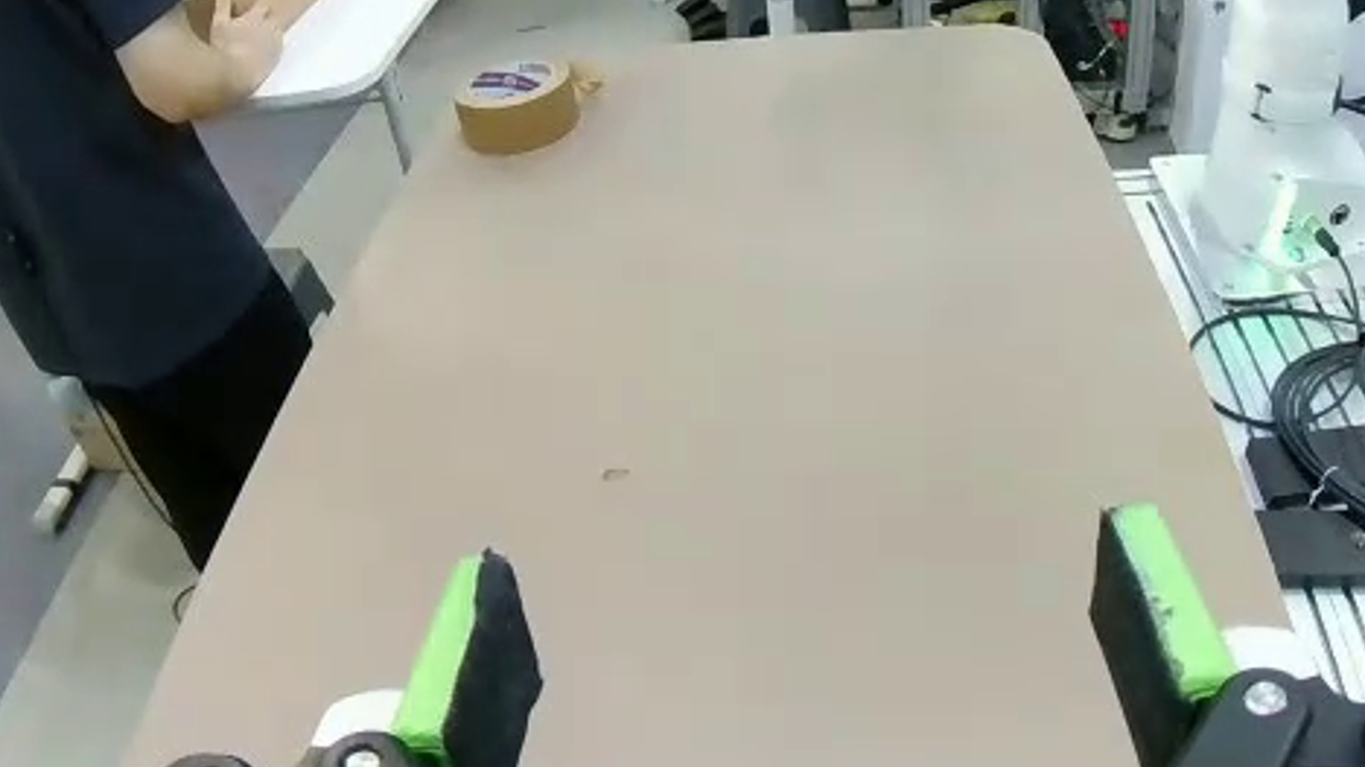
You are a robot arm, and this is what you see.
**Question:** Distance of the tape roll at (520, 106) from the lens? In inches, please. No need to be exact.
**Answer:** approximately 35 inches

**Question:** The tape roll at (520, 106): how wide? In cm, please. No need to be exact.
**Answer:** approximately 11 centimetres

